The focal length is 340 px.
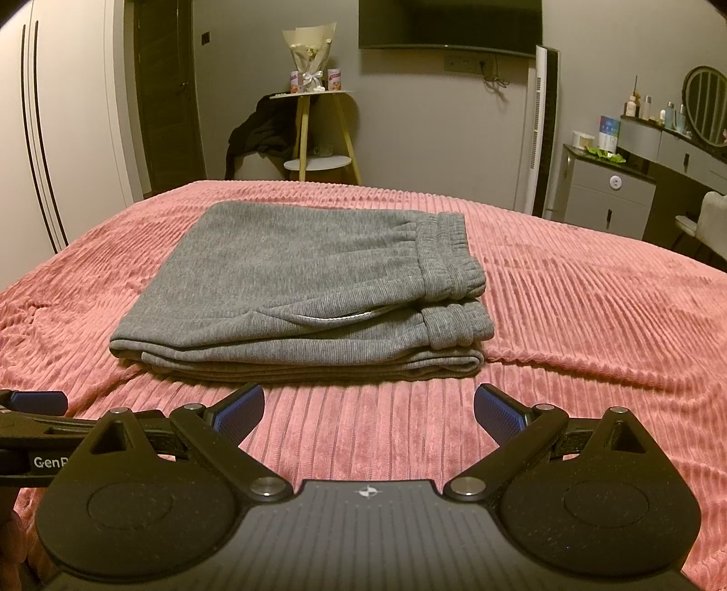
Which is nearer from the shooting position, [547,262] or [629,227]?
[547,262]

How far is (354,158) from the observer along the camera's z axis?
190.1 centimetres

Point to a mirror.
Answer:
[707,106]

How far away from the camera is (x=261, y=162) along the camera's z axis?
70.99 inches

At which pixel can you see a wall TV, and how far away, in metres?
[449,22], 1.249 metres

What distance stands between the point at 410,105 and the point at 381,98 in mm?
176

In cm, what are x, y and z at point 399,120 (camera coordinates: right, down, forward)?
(16.1, -108.1, 174.2)

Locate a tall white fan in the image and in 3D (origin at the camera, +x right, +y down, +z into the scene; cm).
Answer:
[543, 127], at (78.3, -82.5, 124.7)

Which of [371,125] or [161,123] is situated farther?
[161,123]

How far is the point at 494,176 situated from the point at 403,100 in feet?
2.206

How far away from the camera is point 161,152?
7.616ft

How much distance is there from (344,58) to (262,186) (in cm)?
164.1

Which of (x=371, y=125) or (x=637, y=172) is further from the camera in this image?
(x=371, y=125)

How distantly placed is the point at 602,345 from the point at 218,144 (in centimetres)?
278.7

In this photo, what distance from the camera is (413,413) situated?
21.3 cm

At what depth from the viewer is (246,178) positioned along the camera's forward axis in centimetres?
184.2

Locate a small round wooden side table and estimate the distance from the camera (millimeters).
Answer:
(317, 132), 1879 millimeters

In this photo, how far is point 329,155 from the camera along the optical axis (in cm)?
193.3

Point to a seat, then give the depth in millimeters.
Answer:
(259,167), 1820 millimeters

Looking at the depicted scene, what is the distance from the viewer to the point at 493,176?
1.712 m

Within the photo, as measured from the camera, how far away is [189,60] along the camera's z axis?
6.122 ft

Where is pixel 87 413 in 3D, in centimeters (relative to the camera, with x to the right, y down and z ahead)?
(-19.7, 7.2, 16.6)
